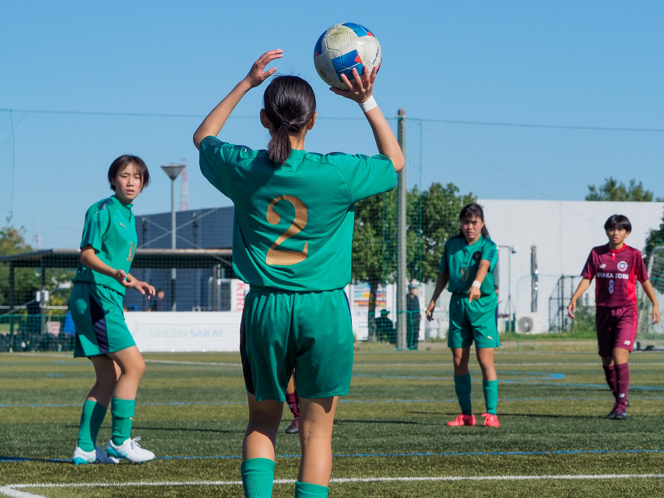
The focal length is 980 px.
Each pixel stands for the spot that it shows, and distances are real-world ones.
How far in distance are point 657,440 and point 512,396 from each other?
14.5 ft

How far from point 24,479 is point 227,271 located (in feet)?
114

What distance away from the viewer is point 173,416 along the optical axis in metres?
9.35

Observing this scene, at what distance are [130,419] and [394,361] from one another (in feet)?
50.0

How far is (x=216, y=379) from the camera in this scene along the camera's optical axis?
49.4ft

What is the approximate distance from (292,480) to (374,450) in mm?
1401

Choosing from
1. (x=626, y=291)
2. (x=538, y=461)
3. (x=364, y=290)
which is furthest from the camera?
(x=364, y=290)

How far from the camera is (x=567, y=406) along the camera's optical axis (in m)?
10.2

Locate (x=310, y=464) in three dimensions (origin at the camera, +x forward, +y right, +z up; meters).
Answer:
(3.54, -0.08, -0.78)

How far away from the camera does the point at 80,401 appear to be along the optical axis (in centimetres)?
1117

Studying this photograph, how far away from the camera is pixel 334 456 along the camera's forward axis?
6.34 meters

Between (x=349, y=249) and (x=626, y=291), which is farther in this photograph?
(x=626, y=291)

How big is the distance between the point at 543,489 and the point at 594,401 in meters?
6.01

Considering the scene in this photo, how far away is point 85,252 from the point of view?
19.1 feet

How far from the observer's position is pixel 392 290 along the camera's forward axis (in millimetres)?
40852

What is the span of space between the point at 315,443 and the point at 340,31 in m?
1.71

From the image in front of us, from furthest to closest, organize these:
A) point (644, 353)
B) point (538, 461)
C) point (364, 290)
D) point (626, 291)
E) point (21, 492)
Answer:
point (364, 290) → point (644, 353) → point (626, 291) → point (538, 461) → point (21, 492)

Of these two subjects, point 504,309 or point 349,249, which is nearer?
point 349,249

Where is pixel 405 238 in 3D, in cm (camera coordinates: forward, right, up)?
(2818, 210, 31)

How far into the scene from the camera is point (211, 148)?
3.66m

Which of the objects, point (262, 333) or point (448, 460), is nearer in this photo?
point (262, 333)

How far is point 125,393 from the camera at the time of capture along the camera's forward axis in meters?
6.10

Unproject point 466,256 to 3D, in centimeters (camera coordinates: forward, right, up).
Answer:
(850, 115, -7)
